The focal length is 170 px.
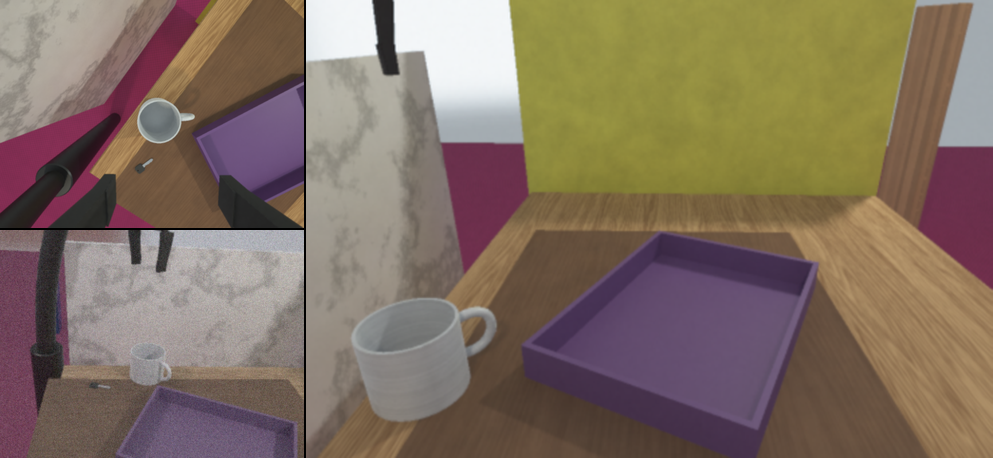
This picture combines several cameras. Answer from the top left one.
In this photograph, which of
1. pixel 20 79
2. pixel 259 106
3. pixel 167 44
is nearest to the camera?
pixel 20 79

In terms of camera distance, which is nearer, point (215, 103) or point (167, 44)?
point (215, 103)

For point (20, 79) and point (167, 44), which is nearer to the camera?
point (20, 79)

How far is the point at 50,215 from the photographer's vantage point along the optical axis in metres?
1.339

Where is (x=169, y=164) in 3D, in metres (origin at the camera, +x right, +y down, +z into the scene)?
(0.045, 0.132, 0.435)

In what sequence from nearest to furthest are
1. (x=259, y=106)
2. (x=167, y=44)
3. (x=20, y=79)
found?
(x=20, y=79) < (x=259, y=106) < (x=167, y=44)

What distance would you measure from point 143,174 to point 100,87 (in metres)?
0.516

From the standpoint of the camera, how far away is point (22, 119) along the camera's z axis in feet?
1.179

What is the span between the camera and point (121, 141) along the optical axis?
42.1 cm

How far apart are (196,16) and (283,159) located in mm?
1073

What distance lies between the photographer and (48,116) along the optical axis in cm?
48.0

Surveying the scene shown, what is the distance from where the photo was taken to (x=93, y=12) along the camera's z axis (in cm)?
33.2

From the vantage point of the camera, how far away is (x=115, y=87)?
118.9 centimetres

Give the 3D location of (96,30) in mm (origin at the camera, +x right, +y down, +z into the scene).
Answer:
(-131, -198, 394)

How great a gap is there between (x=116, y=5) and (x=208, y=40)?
0.770 feet

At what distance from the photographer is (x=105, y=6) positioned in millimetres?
359

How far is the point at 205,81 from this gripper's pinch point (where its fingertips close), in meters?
0.335

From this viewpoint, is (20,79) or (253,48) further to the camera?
(253,48)

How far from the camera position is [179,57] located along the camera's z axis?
0.396 metres

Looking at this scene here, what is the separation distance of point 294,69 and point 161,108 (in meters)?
0.346

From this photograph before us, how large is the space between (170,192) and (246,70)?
0.366 m

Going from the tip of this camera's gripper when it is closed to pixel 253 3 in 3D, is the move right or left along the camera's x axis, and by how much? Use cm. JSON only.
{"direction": "right", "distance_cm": 22.3}

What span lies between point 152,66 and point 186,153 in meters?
0.888

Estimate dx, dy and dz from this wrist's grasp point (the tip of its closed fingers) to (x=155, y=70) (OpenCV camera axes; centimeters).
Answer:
(1.4, -37.1, 107.8)

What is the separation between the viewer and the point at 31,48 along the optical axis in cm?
25.2

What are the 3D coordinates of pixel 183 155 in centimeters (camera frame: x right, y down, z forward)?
(8.2, 10.8, 43.3)
